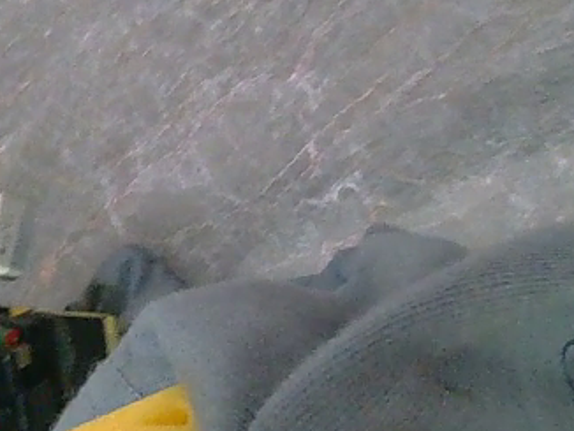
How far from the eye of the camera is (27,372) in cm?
31.7

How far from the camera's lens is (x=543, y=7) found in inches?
13.81

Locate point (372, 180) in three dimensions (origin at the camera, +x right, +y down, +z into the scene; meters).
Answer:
(0.045, -0.019, 0.371)

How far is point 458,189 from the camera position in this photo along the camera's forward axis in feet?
1.157

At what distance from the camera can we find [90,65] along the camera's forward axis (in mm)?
461

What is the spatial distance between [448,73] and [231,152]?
5.12 inches

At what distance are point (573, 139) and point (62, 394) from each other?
272 millimetres

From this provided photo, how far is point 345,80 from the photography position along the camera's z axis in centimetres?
38.6

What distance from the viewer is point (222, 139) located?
0.410 metres

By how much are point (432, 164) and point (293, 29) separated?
0.390 feet

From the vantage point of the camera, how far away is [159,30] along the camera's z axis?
17.46 inches

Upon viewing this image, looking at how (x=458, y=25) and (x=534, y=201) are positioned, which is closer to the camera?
(x=534, y=201)

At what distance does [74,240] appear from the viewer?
441mm

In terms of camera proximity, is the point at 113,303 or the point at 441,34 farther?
the point at 113,303

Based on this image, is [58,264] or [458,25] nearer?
[458,25]

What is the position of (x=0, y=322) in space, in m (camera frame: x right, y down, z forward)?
(-0.135, 0.051, 0.319)

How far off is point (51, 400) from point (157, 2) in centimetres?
26.3

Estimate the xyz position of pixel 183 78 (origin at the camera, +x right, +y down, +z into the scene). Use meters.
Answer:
(-0.066, -0.088, 0.429)

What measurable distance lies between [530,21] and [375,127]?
9.4 cm

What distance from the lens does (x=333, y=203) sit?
1.237 feet

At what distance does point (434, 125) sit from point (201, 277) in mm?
155

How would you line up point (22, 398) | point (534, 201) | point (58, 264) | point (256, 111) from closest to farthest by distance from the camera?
1. point (22, 398)
2. point (534, 201)
3. point (256, 111)
4. point (58, 264)

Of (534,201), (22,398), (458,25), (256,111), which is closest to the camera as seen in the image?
(22,398)
